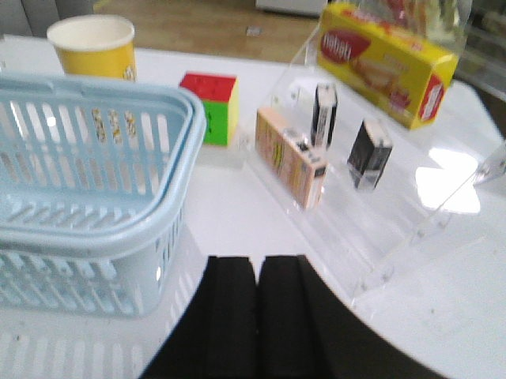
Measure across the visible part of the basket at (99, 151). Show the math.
True size ≈ 25.0 cm
Edge pixels: (90, 314), (104, 79)
Apparent size = √((104 − 90)² + (314 − 79)²) = 235 px
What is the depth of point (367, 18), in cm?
46.6
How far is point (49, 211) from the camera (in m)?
0.520
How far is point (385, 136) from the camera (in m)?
0.431
